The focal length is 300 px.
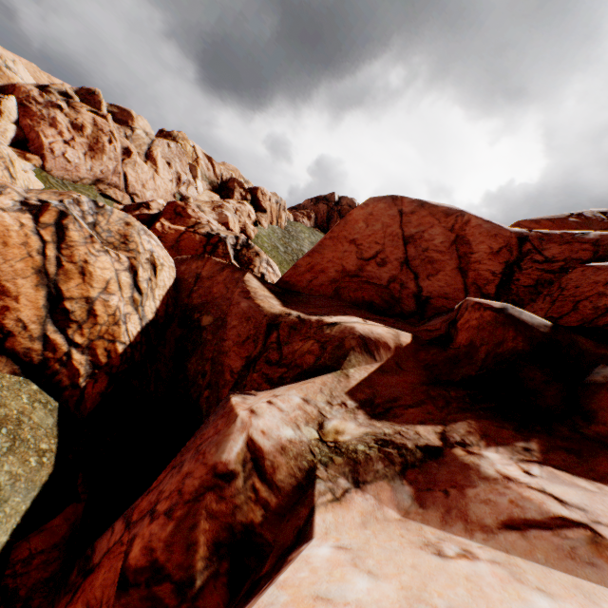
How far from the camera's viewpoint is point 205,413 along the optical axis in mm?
13773

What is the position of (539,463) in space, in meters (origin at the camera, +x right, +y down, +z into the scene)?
(5.17, 3.50, 6.68)

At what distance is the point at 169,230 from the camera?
23.1 m

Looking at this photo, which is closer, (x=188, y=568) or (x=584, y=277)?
(x=188, y=568)

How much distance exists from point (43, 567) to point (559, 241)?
25.2 metres

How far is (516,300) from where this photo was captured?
16766 millimetres

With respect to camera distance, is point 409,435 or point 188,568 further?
point 409,435

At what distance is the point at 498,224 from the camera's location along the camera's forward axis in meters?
19.1

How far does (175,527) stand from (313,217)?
6841cm

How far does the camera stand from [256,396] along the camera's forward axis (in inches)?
360

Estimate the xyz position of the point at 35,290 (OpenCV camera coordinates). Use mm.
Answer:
(-10325, -530, 11695)

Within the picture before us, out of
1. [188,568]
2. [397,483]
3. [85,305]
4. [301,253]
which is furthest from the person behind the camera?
[301,253]

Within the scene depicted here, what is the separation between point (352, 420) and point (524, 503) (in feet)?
12.7

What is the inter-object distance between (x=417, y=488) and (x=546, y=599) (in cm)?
280

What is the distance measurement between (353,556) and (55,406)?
12003 millimetres

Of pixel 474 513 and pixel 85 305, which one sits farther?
pixel 85 305

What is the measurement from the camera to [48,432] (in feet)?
34.2

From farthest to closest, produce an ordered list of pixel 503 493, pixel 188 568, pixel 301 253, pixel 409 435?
pixel 301 253
pixel 409 435
pixel 503 493
pixel 188 568

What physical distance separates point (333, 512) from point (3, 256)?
557 inches

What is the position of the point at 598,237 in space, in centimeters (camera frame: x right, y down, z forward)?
(1563, -351, 1616)

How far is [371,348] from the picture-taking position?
11359mm

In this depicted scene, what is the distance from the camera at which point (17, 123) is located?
2195cm

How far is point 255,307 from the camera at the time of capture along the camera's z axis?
48.1 feet
